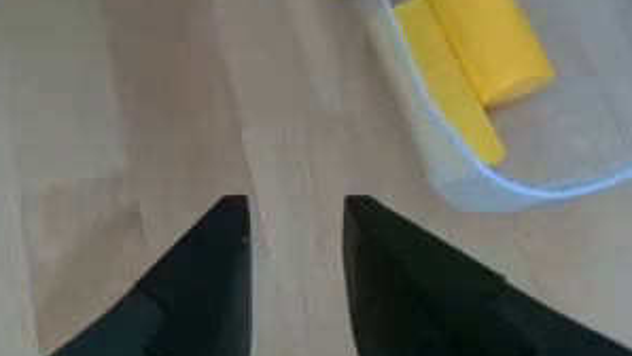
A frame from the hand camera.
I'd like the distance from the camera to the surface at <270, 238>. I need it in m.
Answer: 0.273 meters
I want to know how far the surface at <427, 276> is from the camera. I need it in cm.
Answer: 7.8 centimeters
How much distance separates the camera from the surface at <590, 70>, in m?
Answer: 0.292 meters
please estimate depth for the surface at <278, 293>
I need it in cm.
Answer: 26.9 centimeters
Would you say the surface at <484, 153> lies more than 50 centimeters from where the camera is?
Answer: No
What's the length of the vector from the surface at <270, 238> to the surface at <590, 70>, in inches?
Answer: 5.9 inches
